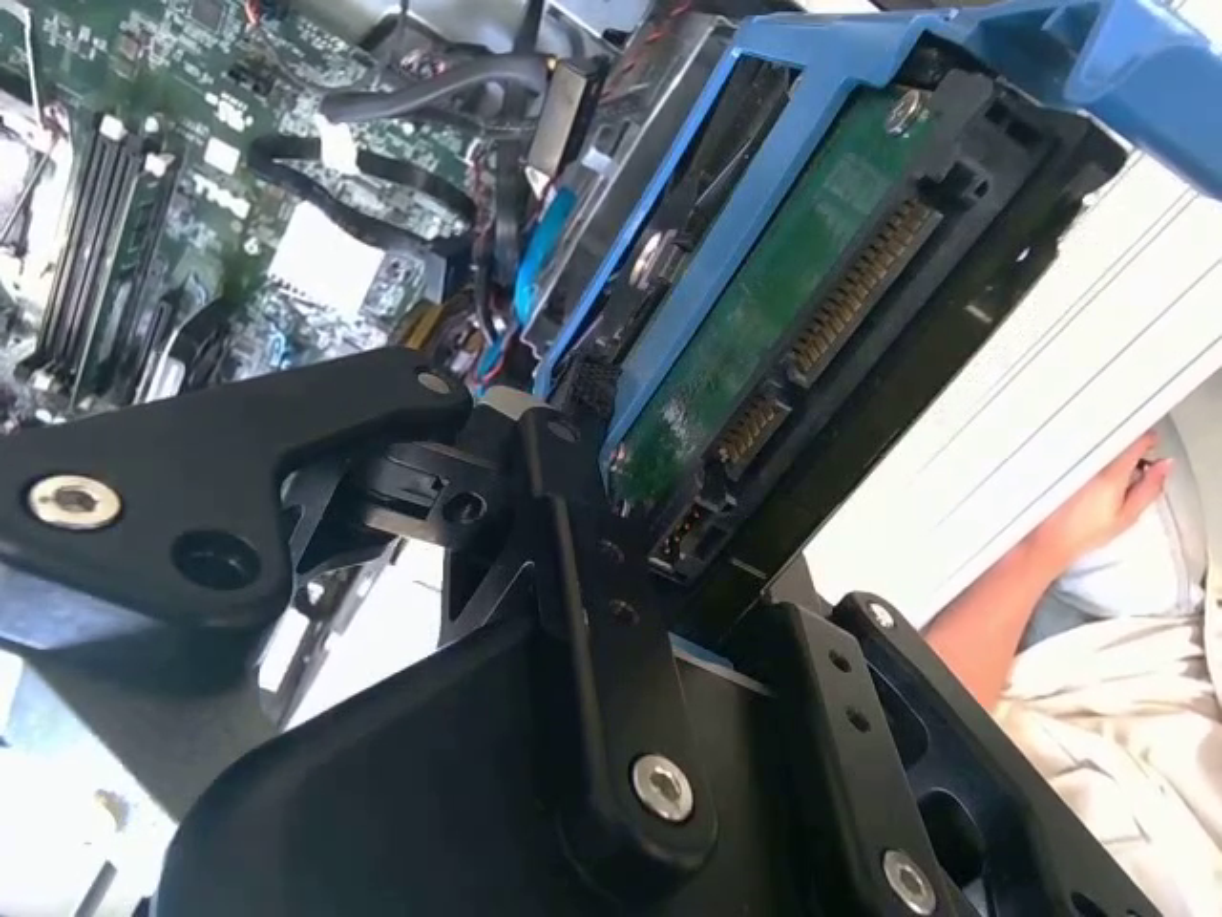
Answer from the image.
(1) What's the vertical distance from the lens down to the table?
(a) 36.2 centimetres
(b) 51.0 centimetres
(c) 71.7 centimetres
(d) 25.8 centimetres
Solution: a
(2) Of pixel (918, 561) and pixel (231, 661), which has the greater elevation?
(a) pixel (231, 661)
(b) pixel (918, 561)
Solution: a
